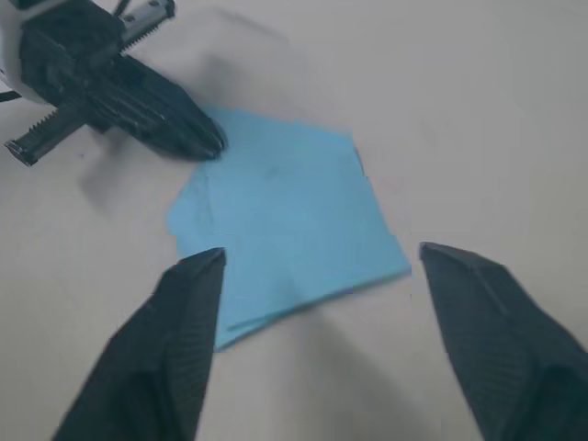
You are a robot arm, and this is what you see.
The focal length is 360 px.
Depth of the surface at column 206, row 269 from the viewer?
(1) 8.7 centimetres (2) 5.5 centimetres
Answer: (1) 8.7 centimetres
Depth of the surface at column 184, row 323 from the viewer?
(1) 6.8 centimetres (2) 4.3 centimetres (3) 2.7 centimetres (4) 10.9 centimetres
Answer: (1) 6.8 centimetres
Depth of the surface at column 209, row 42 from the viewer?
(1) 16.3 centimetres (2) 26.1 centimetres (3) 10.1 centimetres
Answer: (2) 26.1 centimetres
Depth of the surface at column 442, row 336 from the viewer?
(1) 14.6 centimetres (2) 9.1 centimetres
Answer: (2) 9.1 centimetres
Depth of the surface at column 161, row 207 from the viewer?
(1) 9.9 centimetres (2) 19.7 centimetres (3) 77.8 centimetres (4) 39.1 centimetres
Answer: (2) 19.7 centimetres
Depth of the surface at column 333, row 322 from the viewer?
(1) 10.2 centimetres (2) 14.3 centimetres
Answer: (2) 14.3 centimetres
